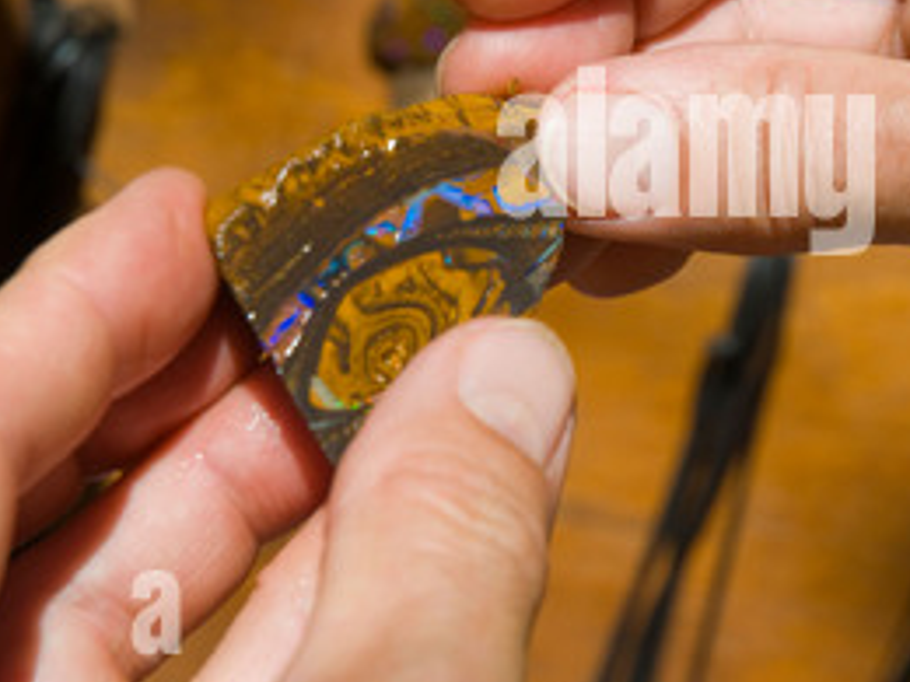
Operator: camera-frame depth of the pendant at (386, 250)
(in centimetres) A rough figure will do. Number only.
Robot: 29
